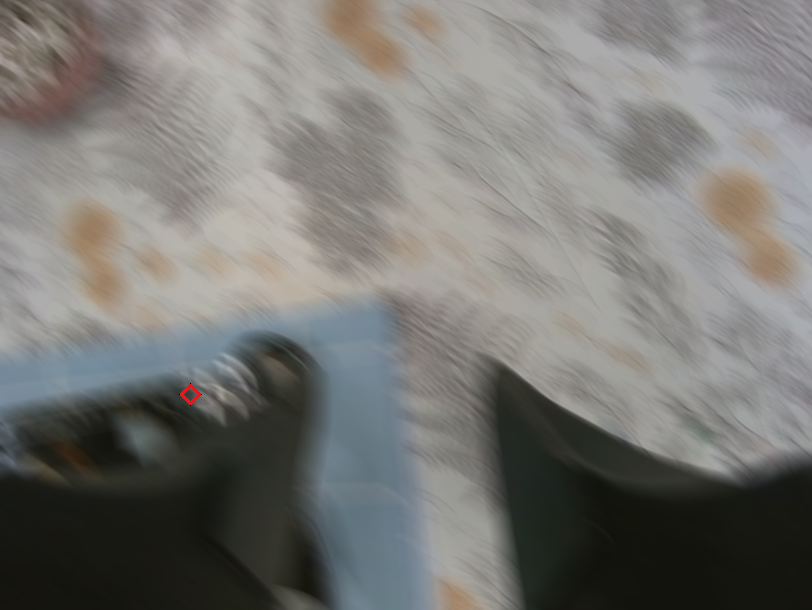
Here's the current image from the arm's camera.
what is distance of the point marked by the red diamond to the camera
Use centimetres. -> 30.7 centimeters
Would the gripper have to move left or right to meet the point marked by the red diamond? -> left
